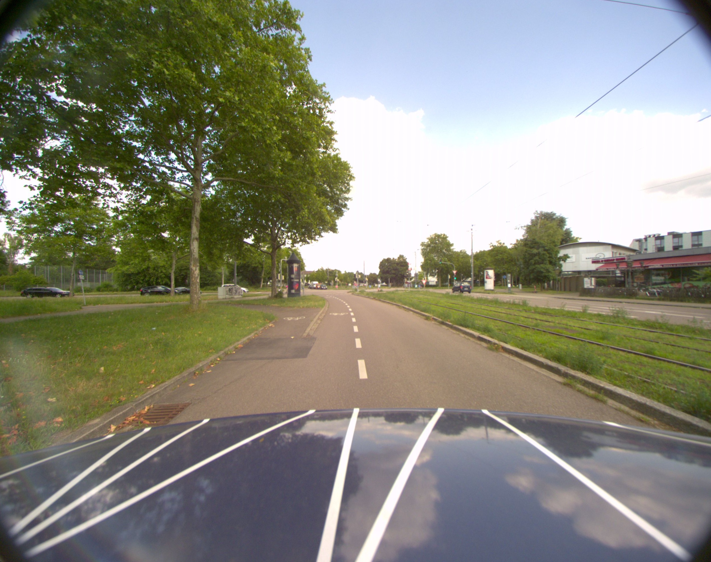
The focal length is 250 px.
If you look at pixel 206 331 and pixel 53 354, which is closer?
pixel 53 354

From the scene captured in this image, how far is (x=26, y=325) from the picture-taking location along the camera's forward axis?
964 centimetres

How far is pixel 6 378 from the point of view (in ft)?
12.4

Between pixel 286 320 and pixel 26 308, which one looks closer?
pixel 286 320

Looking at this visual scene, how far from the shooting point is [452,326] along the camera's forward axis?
8.42 metres

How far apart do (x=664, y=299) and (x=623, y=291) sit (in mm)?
2940

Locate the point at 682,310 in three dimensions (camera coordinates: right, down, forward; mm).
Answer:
(19130, 1562, 14686)

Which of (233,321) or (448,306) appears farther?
(448,306)

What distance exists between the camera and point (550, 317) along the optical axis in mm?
11089

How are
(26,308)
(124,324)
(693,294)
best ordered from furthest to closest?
(693,294)
(26,308)
(124,324)

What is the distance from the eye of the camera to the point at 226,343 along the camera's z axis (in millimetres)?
6346

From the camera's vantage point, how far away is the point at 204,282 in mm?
56932

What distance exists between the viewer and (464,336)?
697 cm

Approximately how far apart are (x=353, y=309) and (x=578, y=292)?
32.8 m

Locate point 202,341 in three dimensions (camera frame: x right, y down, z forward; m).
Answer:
(-4.02, 1.51, 6.51)

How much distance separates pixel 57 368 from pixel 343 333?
6.28 meters

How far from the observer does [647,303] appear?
1848cm

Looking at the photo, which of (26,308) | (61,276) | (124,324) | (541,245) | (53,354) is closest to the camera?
(53,354)

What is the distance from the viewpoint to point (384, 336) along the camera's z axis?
771cm

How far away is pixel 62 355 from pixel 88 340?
1285 mm

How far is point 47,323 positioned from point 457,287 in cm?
3769

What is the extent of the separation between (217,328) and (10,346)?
14.0ft

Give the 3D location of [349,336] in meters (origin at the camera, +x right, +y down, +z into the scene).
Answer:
(-0.25, 1.65, 7.83)
